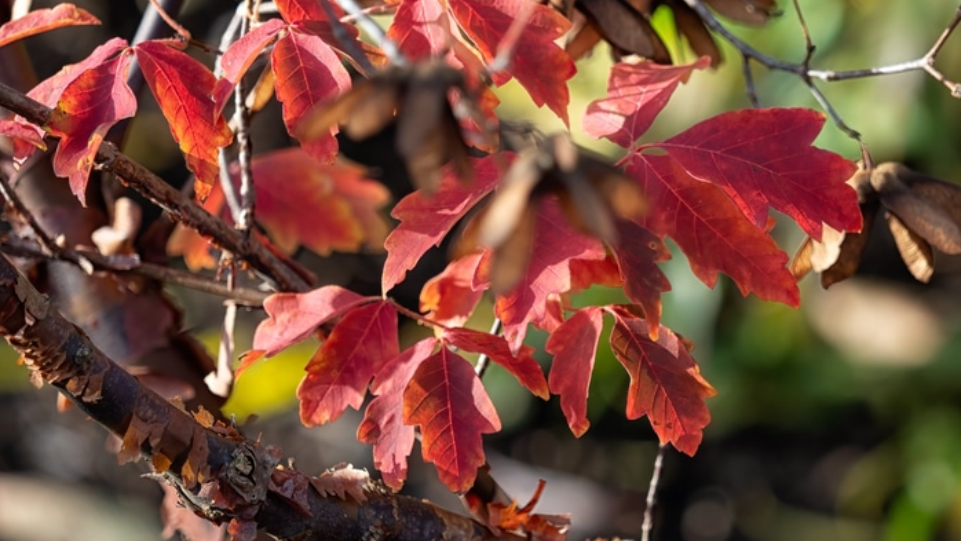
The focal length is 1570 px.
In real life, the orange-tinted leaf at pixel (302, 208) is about 6.4 centimeters long.
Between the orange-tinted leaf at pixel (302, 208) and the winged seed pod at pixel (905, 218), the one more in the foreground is the winged seed pod.
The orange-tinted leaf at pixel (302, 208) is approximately 3.0 centimeters in width.
